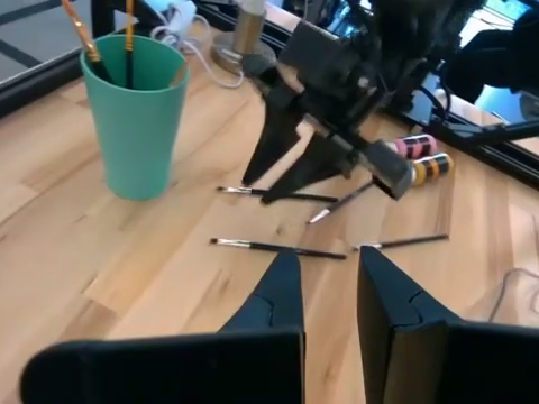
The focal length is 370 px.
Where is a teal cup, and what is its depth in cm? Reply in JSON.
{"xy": [136, 113], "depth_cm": 26.8}
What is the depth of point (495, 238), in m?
0.478
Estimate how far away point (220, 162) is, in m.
0.417
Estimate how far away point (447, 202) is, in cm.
49.6
